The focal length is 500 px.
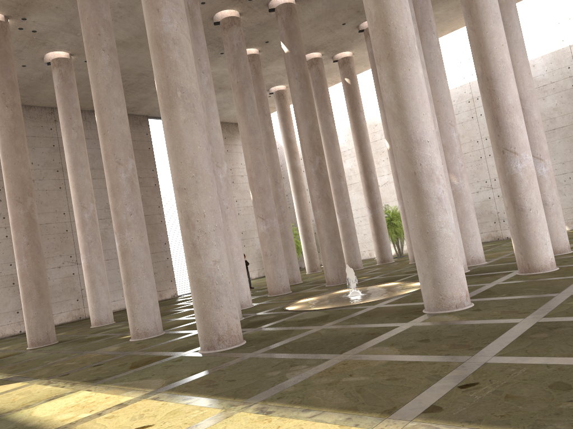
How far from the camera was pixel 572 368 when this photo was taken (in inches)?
181

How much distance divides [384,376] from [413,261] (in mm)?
15877

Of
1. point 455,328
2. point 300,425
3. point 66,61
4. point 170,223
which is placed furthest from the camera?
point 170,223

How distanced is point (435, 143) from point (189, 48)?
4.91m

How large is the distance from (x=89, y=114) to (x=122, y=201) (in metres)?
15.5

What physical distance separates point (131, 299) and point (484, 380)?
378 inches

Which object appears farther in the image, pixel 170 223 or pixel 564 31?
pixel 170 223

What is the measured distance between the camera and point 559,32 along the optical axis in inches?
888

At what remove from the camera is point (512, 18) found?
568 inches

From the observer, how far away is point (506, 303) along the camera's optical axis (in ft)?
27.2

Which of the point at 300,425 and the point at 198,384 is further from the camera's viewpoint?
the point at 198,384

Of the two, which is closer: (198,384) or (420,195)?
(198,384)

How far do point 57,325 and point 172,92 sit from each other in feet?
56.9

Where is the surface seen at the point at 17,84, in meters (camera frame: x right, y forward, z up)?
(-8.59, 15.85, 4.16)

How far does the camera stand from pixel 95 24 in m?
12.8

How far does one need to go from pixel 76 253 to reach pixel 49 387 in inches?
669

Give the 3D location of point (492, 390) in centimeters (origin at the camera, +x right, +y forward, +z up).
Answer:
(183, 442, -157)

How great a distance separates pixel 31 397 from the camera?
25.4 feet

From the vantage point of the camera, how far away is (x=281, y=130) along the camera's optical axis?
1087 inches

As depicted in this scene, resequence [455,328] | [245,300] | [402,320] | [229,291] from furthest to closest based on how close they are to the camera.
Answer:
[245,300], [229,291], [402,320], [455,328]

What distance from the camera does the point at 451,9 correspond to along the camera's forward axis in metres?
21.6

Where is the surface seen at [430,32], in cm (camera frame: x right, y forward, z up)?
(459, 1582, 582)

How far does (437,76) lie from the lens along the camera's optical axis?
15714 mm
